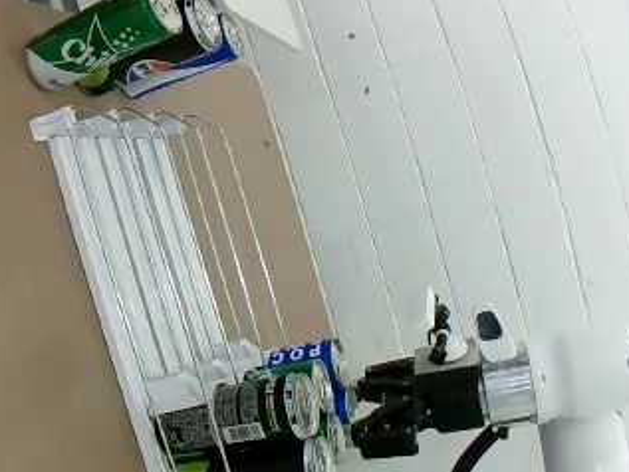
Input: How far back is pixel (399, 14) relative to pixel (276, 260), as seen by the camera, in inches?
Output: The camera's distance to pixel (399, 14) is greater than its distance to pixel (276, 260) by 23 inches.
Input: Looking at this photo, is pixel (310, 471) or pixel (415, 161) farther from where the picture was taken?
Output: Given pixel (310, 471) and pixel (415, 161), the farther one from the lens is pixel (415, 161).
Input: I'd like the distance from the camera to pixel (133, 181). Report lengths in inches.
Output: Pixel (133, 181) appears at a camera distance of 27 inches.
